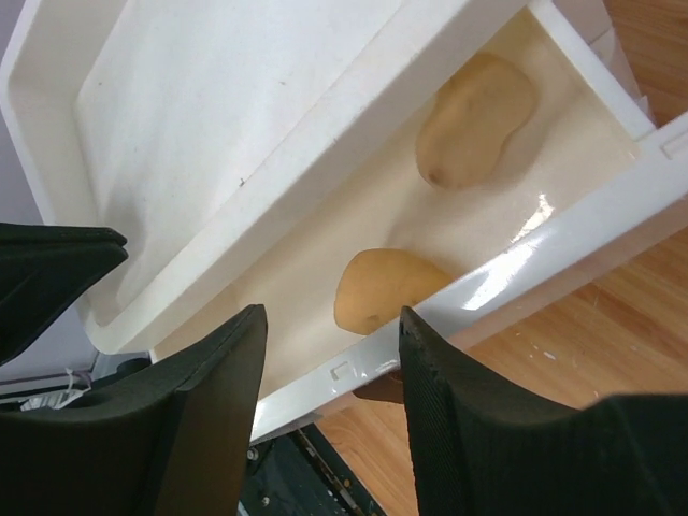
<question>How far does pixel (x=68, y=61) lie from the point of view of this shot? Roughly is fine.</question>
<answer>28 cm.</answer>
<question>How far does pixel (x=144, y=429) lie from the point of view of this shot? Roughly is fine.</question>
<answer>6 cm.</answer>
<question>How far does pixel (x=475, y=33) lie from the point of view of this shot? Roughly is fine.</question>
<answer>13 cm.</answer>
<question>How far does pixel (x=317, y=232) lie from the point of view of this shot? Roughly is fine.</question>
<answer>27 cm.</answer>
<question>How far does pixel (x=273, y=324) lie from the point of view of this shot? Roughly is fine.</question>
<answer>29 cm.</answer>
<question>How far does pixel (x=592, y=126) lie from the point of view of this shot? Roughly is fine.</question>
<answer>18 cm.</answer>
